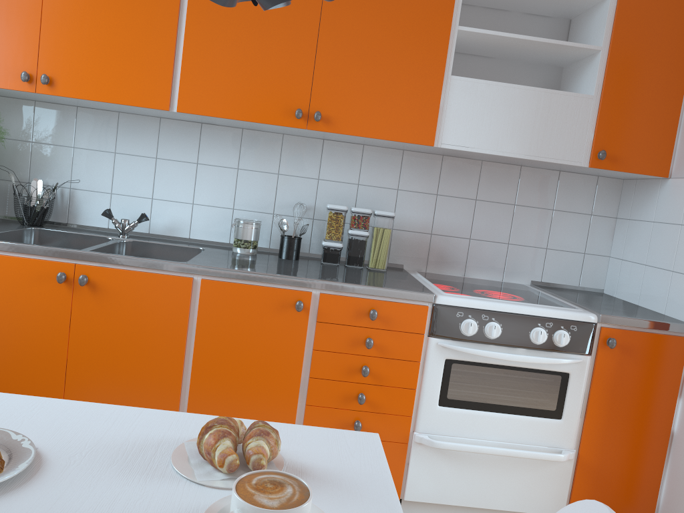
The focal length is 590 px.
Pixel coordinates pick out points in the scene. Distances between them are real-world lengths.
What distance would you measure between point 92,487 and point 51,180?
224cm

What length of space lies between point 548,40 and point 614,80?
1.04ft

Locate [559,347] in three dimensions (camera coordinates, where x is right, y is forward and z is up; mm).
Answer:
(860, 2163, -357)

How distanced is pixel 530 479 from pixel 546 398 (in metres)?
0.32

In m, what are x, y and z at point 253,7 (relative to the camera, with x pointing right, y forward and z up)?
(-0.28, 2.31, 0.95)

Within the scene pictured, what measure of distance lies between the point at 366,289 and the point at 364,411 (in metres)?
0.46

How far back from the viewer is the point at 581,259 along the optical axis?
2.83 meters

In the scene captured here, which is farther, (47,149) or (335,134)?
(47,149)

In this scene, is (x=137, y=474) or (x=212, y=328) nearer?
(x=137, y=474)

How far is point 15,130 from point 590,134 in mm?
2495

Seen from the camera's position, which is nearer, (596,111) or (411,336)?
(411,336)

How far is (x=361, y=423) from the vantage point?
2181 mm

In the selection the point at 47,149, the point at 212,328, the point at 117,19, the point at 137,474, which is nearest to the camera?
the point at 137,474

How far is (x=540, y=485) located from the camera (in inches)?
88.0

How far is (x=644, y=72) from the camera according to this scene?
2.39m

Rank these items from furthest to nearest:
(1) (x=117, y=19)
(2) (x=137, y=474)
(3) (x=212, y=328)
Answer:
(1) (x=117, y=19) → (3) (x=212, y=328) → (2) (x=137, y=474)

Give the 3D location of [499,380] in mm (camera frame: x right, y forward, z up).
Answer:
(647, 2188, -482)

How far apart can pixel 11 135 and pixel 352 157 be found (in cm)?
154

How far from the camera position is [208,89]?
2.33 metres

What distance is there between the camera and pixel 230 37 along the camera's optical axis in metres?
2.31

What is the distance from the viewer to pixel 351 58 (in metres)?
2.34

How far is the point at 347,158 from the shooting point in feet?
8.98

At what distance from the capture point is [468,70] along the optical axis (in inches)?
107
